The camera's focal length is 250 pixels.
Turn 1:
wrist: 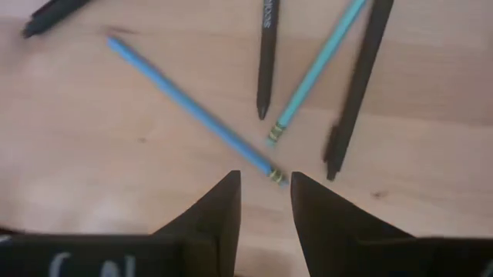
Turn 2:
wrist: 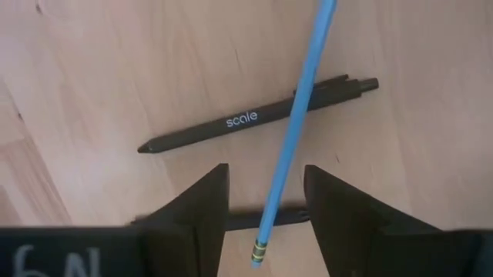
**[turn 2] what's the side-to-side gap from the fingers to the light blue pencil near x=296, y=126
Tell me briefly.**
Roughly 0.018 m to the right.

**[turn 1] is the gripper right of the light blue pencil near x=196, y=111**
Yes.

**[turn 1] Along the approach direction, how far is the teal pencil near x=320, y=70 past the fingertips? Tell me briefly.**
Approximately 0.079 m.

